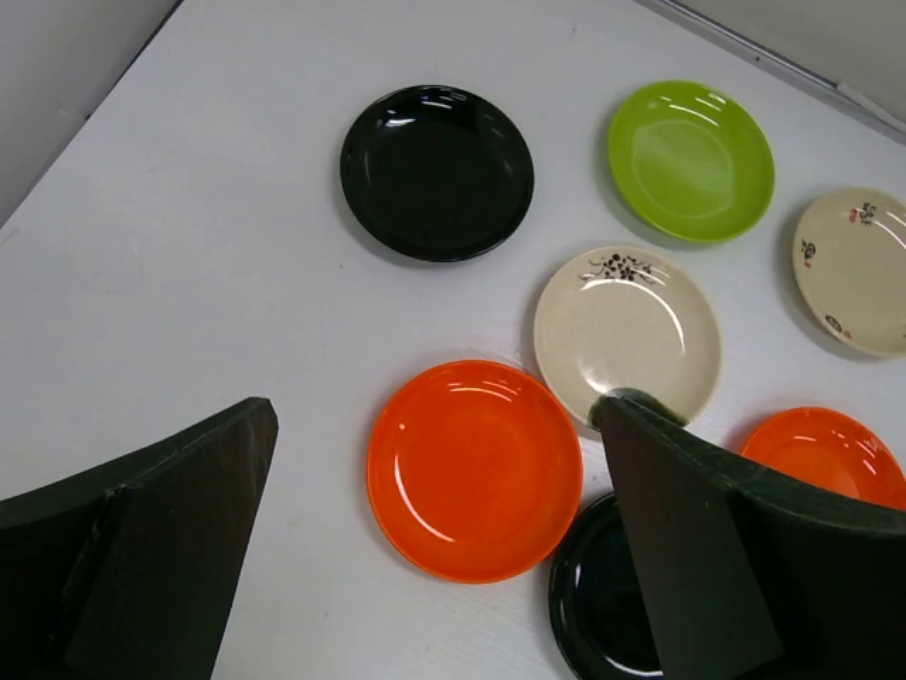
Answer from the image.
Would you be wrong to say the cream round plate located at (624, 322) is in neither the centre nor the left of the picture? No
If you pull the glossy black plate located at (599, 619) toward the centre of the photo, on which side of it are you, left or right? Left
